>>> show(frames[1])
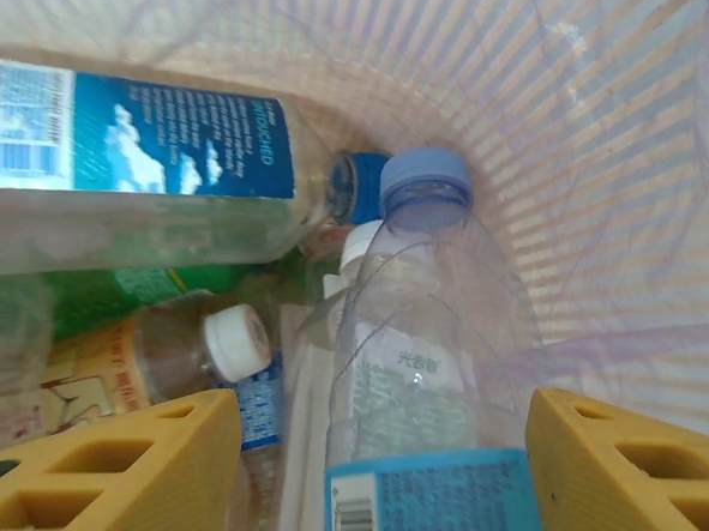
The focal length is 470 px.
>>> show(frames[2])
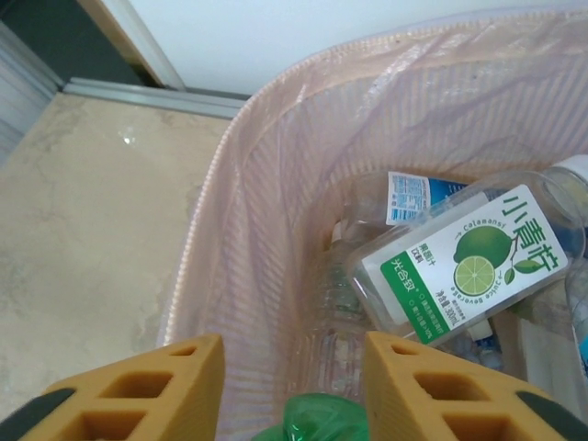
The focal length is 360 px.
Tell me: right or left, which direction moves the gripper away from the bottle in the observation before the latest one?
Right
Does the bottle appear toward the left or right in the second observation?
Right
